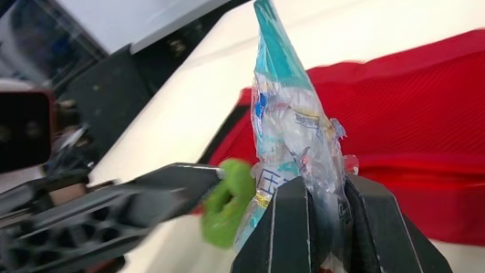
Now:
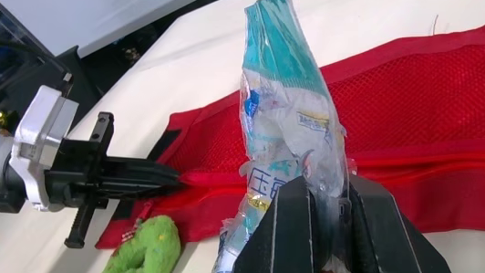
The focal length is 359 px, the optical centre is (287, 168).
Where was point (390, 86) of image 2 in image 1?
[462, 85]
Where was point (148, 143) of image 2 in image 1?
[200, 142]
